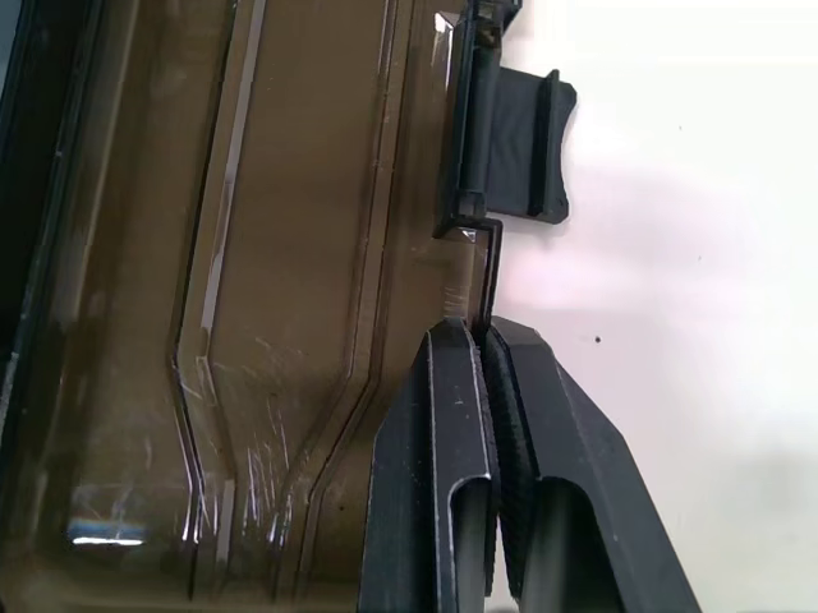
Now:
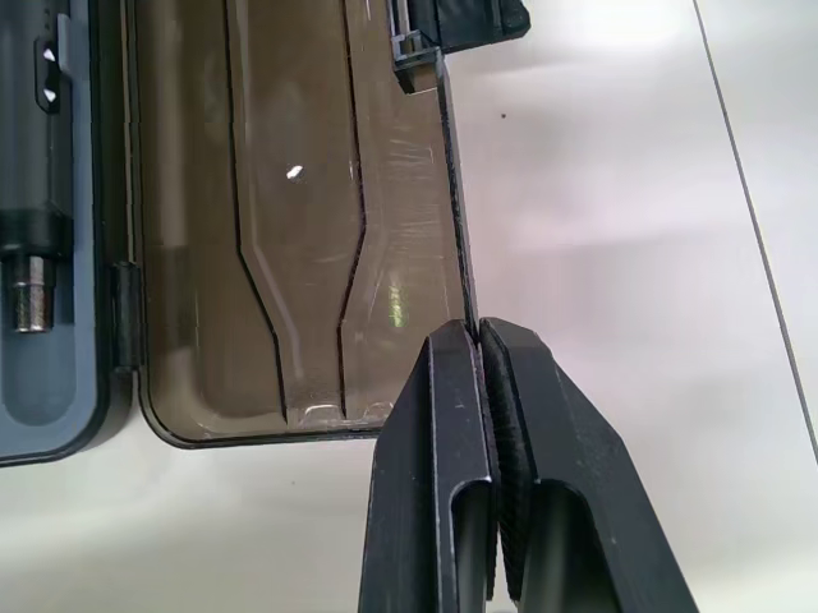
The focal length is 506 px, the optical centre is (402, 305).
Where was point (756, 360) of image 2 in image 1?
out of view
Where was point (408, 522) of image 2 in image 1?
on the gripper
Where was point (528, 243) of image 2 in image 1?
hidden
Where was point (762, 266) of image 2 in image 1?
out of view
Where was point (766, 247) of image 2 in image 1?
out of view
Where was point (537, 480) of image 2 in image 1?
on the gripper
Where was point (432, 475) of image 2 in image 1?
on the gripper
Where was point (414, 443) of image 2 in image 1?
on the gripper
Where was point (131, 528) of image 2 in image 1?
out of view
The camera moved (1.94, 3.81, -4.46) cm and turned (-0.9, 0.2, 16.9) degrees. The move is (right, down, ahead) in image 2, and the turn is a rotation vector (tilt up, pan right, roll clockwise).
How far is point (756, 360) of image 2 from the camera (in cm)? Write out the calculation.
Match in image 1: out of view, so can't triangulate
Depth by eye ≈ 16.0 cm
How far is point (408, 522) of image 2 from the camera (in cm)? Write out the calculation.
Match in image 1: it moves with the camera, so can't triangulate
Depth by eye ≈ 5.8 cm
